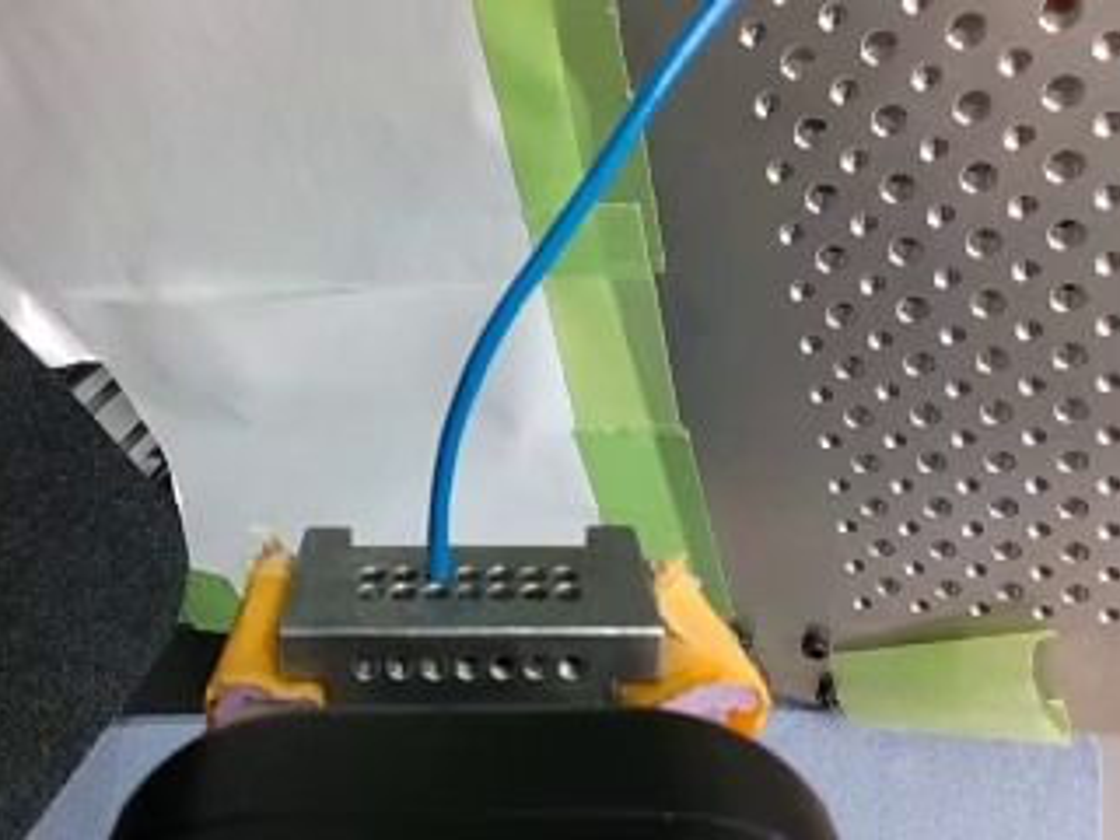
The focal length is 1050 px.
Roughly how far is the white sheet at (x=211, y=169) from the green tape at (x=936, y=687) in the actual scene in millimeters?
~337 mm

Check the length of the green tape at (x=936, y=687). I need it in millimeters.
~73 mm

